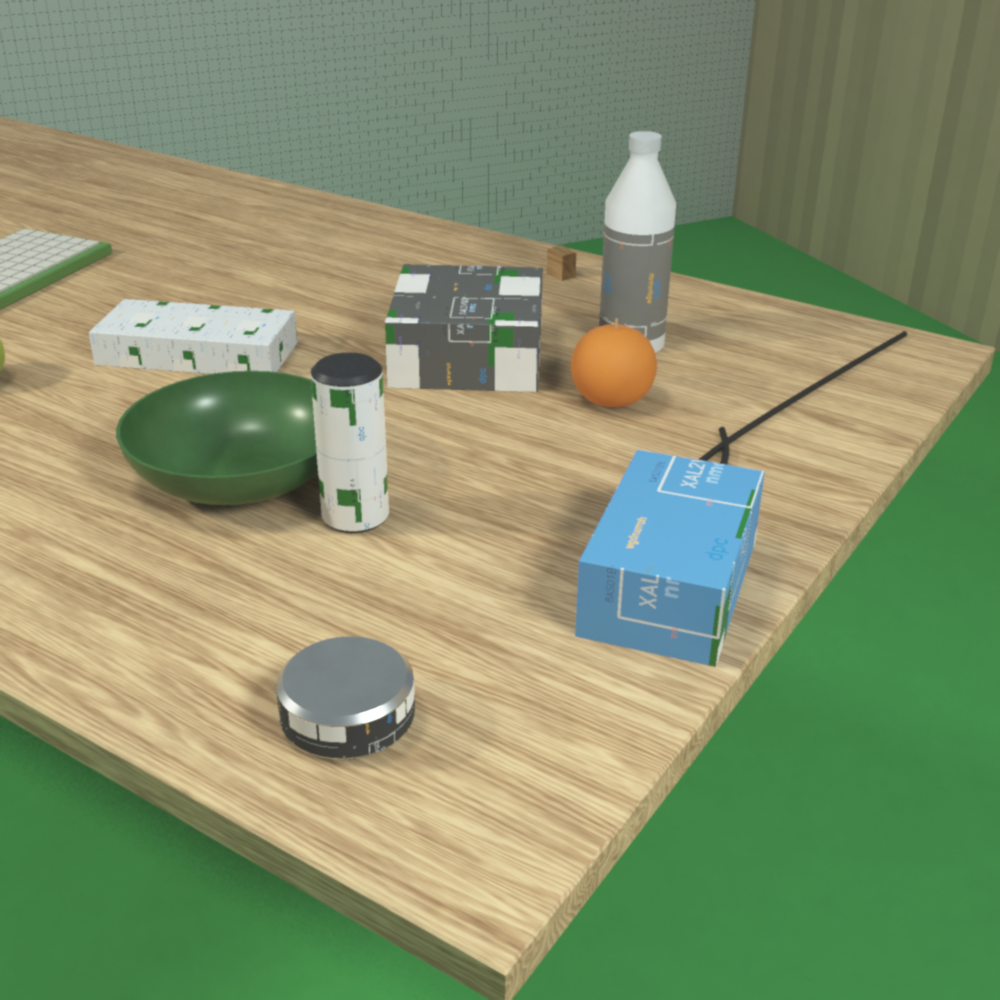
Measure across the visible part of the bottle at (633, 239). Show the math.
True size ≈ 6.7 cm
Edge pixels: (604, 237), (672, 243)
Size in pixels = sqrt((672 - 604)^2 + (243 - 237)^2) = 68 px
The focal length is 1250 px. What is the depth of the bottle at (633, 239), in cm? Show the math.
Distance from the camera = focal length * true size / size in pixels = 1250 * 6.7 / 68 = 123.2 cm
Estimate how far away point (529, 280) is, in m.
1.244
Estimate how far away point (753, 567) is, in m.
0.937
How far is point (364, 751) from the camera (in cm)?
75.2
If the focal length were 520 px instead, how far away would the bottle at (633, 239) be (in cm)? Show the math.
Distance from the camera = focal length * true size / size in pixels = 520 * 6.7 / 68 = 51.2 cm
